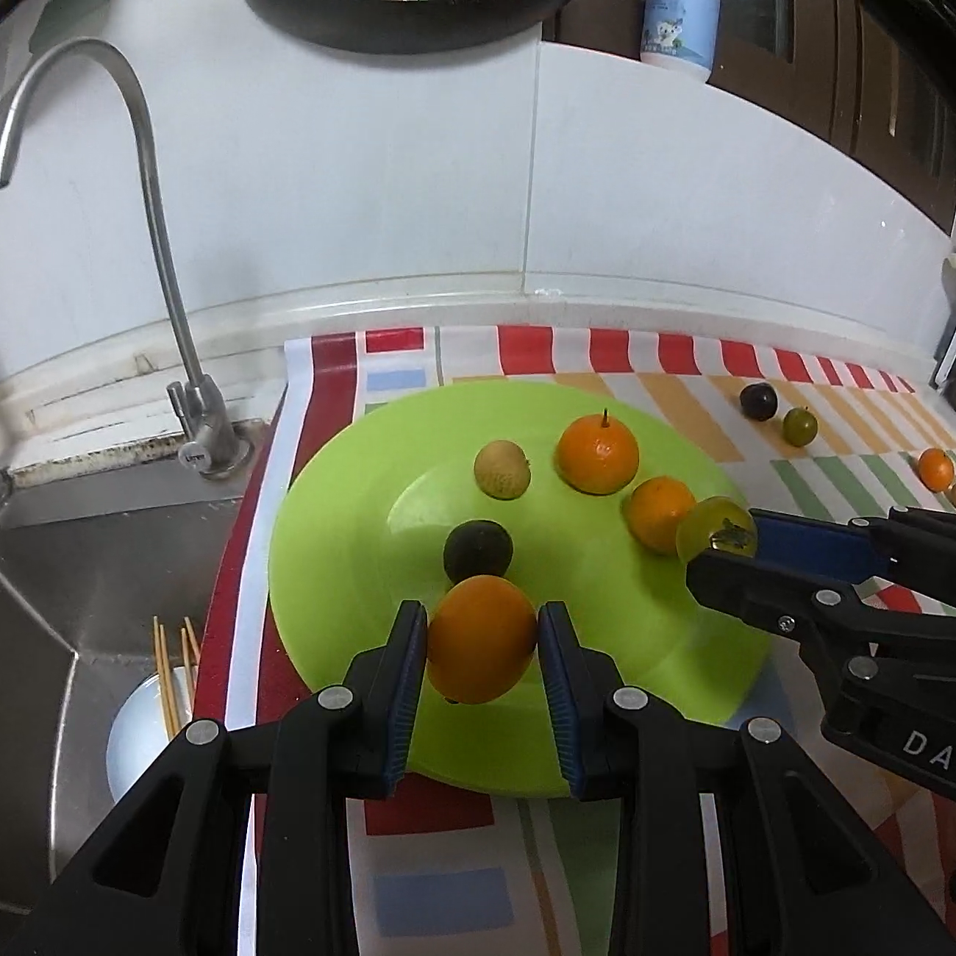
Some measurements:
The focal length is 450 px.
The vertical direction in the picture that takes the green plate @ [340, 530] to the white bowl @ [134, 736] is down.
Since the stemmed tangerine won't move, the white bowl @ [134, 736] must go to the right in the image to meet it.
The stemmed tangerine, compared to the green plate @ [340, 530], appears on the right side in the image.
In this picture, the white bowl @ [134, 736] is positioned, with respect to the dark fruit @ [478, 551], to the left.
From the camera's view, relative to the pale round fruit @ [502, 470], the white bowl @ [134, 736] is on the left.
Vertical direction in the photo, the pale round fruit @ [502, 470] to the white bowl @ [134, 736]: down.
The vertical direction in the picture that takes the dark fruit @ [478, 551] to the white bowl @ [134, 736] is down.
